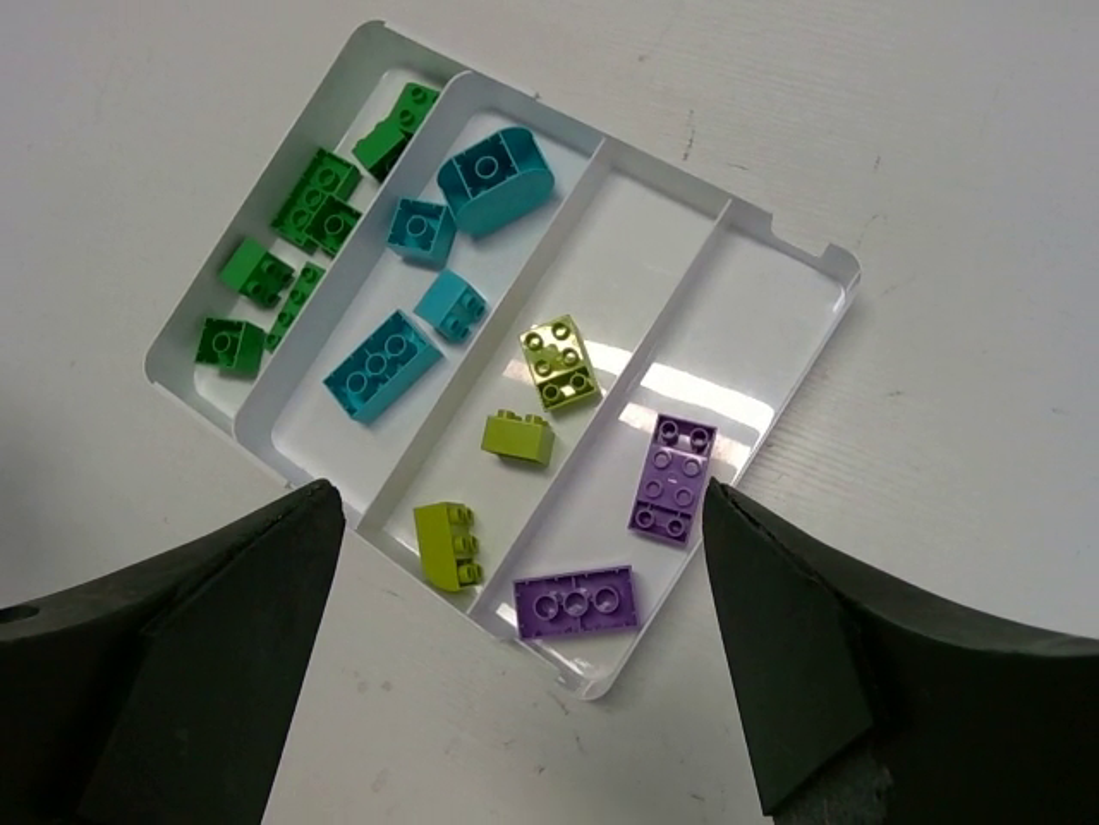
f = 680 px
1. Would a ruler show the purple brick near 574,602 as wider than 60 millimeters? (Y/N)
N.
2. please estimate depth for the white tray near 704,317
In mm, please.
Approx. 380 millimeters.
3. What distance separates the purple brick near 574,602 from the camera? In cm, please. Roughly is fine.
Approx. 35 centimeters.
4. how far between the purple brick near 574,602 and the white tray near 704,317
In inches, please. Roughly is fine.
Approx. 7 inches.
